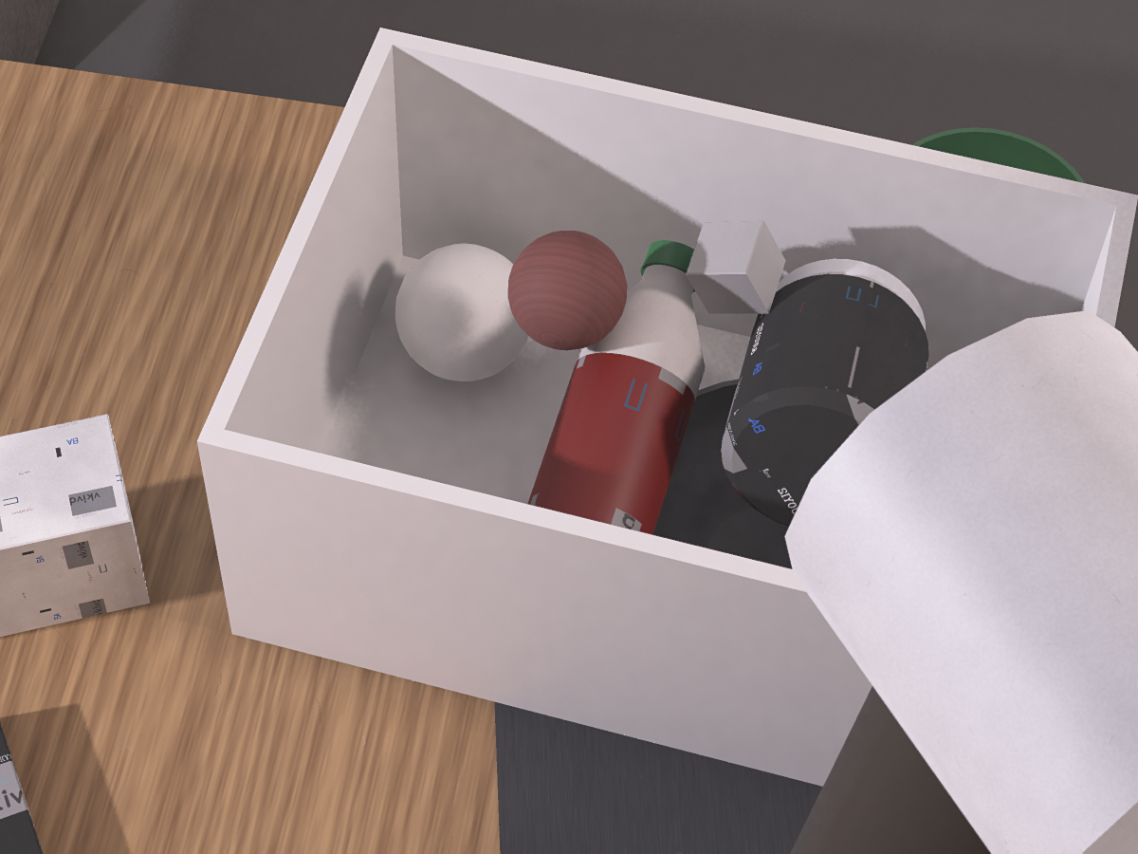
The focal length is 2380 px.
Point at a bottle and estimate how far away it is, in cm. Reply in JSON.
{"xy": [628, 404], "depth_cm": 112.4}
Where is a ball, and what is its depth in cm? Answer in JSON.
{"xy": [459, 313], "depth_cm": 121.7}
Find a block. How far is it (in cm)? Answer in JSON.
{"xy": [736, 268], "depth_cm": 113.2}
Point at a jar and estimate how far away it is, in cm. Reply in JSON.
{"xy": [817, 376], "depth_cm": 108.6}
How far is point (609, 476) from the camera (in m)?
1.110
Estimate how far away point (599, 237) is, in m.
1.260
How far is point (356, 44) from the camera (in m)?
2.450
